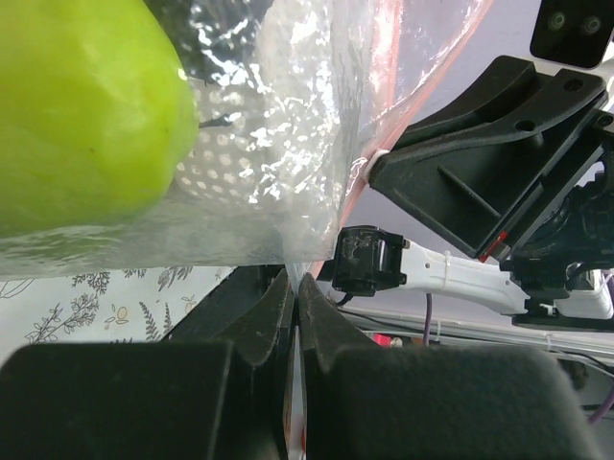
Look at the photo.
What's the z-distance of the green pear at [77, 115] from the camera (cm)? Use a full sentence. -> The depth of the green pear at [77, 115] is 6.1 cm.
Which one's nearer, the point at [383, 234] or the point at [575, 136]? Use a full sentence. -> Of the point at [383, 234] and the point at [575, 136], the shallower in depth is the point at [575, 136].
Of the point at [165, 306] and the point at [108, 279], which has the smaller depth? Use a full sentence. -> Comparing how far the point at [165, 306] and the point at [108, 279] are from the camera, the nearer is the point at [108, 279].
